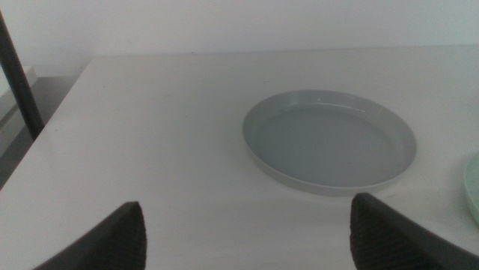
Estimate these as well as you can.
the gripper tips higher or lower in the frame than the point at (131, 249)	higher
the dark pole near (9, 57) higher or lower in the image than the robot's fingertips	higher
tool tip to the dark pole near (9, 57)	367 millimeters
